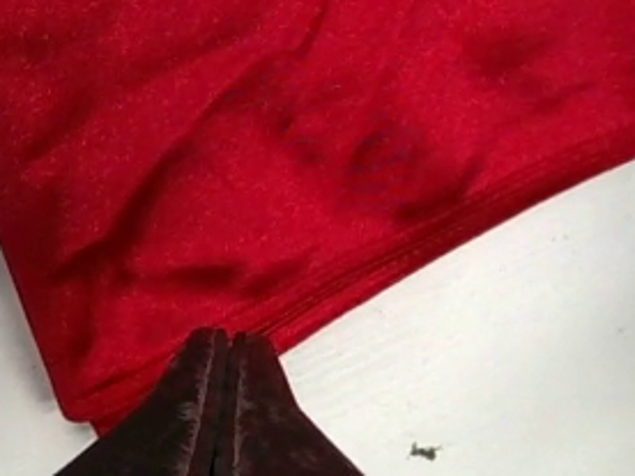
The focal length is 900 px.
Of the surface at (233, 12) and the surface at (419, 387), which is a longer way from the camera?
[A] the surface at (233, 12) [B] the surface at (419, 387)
[B] the surface at (419, 387)
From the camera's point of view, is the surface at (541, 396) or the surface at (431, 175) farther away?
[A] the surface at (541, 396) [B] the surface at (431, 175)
[A] the surface at (541, 396)
